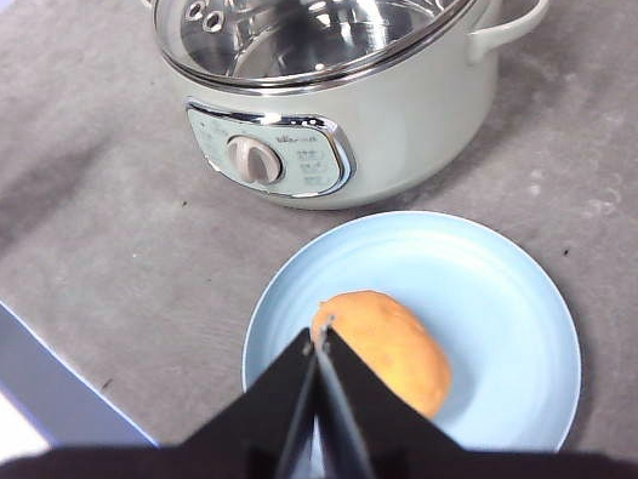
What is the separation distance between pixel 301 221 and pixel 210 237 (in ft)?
0.252

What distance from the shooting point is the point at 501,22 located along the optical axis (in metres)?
0.349

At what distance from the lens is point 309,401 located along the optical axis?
0.111 metres

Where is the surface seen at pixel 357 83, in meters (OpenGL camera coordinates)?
(0.022, 0.090, -0.314)

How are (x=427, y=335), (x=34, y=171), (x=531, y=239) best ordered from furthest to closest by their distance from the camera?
(x=34, y=171)
(x=531, y=239)
(x=427, y=335)

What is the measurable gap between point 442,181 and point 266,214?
14.3 centimetres

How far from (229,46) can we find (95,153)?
0.649 feet

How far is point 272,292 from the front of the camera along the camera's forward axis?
0.381 m

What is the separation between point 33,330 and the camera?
43.6 cm

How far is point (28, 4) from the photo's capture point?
0.733m

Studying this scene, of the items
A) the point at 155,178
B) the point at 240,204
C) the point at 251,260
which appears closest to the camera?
the point at 251,260

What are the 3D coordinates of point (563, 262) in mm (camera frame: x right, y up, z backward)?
(163, -15, -368)

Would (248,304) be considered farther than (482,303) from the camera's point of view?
Yes

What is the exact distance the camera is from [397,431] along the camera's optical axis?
0.085 m

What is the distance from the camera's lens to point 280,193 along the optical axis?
1.264 ft

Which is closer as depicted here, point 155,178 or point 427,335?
point 427,335

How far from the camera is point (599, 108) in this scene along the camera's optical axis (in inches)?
16.84

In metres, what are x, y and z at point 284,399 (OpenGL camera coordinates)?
(-0.006, -0.027, -0.094)

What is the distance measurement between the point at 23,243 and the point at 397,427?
48.9 cm

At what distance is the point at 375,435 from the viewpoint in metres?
0.083

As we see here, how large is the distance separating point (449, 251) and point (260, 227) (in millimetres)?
152

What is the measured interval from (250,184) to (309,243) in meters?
0.059

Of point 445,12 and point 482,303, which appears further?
point 482,303
